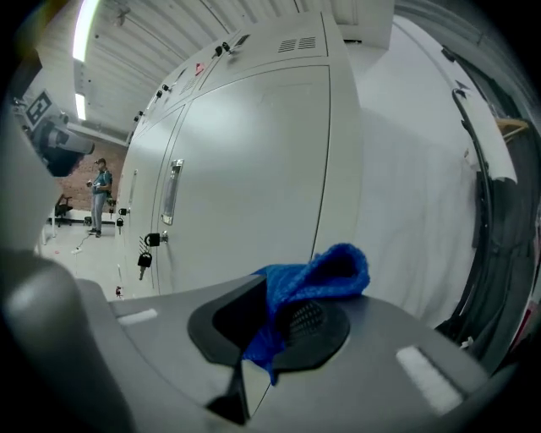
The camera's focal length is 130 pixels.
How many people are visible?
There is one person visible.
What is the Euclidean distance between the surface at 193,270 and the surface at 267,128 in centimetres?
~20.1 centimeters
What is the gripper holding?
A blue cloth
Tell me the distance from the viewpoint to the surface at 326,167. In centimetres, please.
~10.2 centimeters
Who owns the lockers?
Can't tell from the photo
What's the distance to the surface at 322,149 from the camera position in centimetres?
~10.4 centimeters
